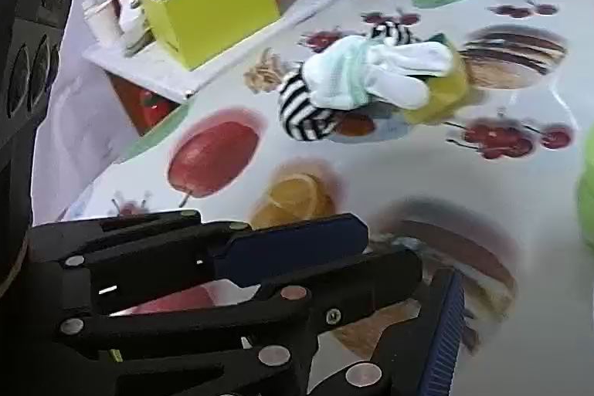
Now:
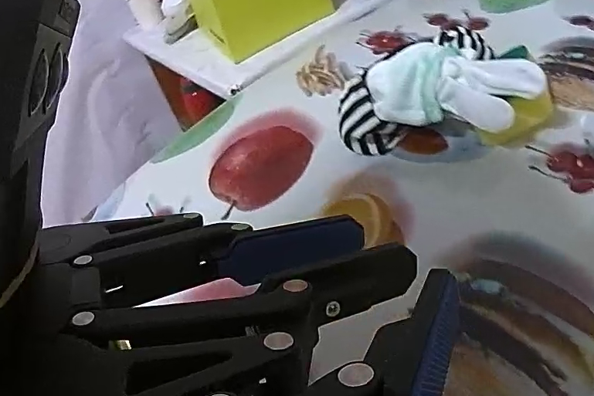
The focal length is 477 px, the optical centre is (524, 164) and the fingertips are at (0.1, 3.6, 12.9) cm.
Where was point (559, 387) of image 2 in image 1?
[469, 326]
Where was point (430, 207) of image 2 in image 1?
[359, 181]
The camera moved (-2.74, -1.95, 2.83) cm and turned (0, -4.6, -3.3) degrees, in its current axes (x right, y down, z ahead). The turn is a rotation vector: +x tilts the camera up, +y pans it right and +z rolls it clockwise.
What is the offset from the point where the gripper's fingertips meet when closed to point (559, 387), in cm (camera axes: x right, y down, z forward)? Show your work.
Same point in image 1: (469, 326)
Lens distortion: too large to triangulate
Depth by eye ≈ 18.0 cm
Right of the camera ≈ 1.4 cm
Down from the camera ≈ 9.2 cm
Offset = (right, down, depth) − fingertips = (1.4, 9.2, 18.0) − (0.1, 3.6, 12.9) = (1.3, 5.6, 5.1) cm
Would the fingertips close on that exact spot? no
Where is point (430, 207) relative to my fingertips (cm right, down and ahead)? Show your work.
Same point in image 1: (359, 181)
Lens distortion: small
With the camera's turn undone = (359, 181) rotated by (0, 4.6, 3.3) degrees = (400, 172)
Parallax in y = 172 − 207 = -35 px
Pixels from centre = 172 − 164 = 8 px
Depth = (focal length × move down − pixels from centre × move ahead) / parallax = (477 × (-1.95) − 8 × 2.83) / (-35) = (-930.15 − 22.64) / (-35) = -952.79 / (-35) = 27.2 cm
Right of the camera = (x − centre x) × depth / focal length = (430 − 524) × 27.2 / 477 = -5.4 cm
Down from the camera = (y − centre y) × depth / focal length = (207 − 164) × 27.2 / 477 = 2.5 cm
Offset = (right, down, depth) − fingertips = (-5.4, 2.5, 27.2) − (0.1, 3.6, 12.9) = (-5.5, -1.1, 14.3) cm
Would the fingertips close on that exact spot? no
